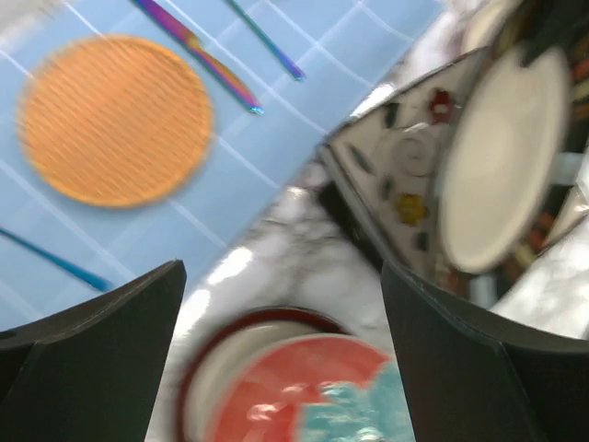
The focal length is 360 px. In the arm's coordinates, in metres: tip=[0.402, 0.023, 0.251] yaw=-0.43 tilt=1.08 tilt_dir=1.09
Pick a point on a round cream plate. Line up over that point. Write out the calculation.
Round cream plate: at (510, 131)
Where the gripper would land: (270, 287)
Gap right in the picture ≈ 0.160 m
Gap up in the picture ≈ 0.101 m
Picture right, in the arm's axes = (cos(yaw), sin(yaw)) = (cos(-0.43), sin(-0.43)) = (0.909, -0.417)
Picture up, in the arm's axes = (-sin(yaw), cos(yaw)) = (0.417, 0.909)
Move = gap right · picture right + gap up · picture up = 0.160 · (0.909, -0.417) + 0.101 · (0.417, 0.909) = (0.188, 0.025) m
New position = tip + move = (0.402, 0.023) + (0.188, 0.025) = (0.590, 0.048) m
Length of the move = √(0.188² + 0.025²) = 0.190 m
Lined up to begin with (within 0.02 m)? 0.190 ≥ 0.02, so no
